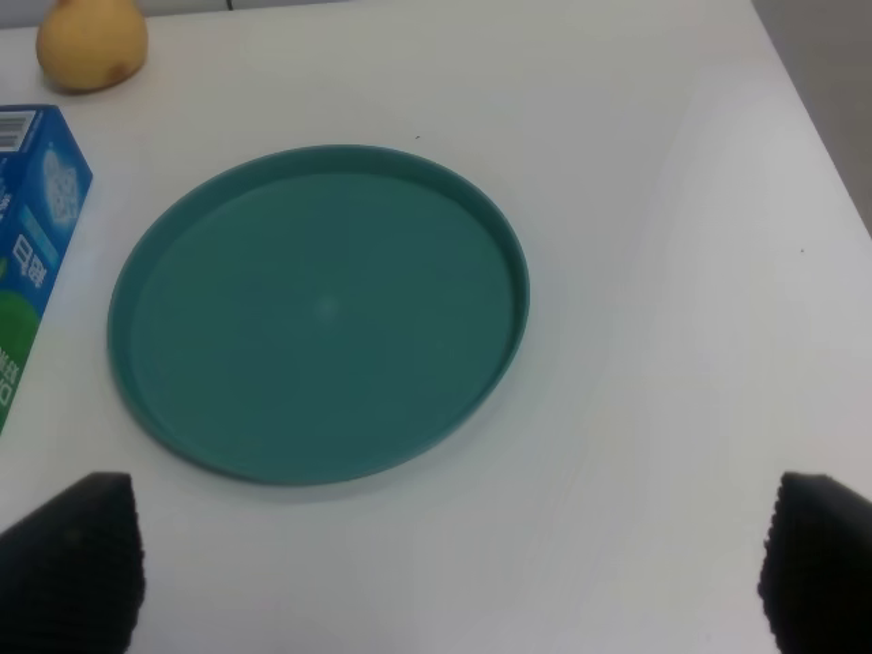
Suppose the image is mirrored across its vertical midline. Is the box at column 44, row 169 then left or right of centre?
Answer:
right
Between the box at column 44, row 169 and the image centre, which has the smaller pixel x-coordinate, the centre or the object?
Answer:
the object
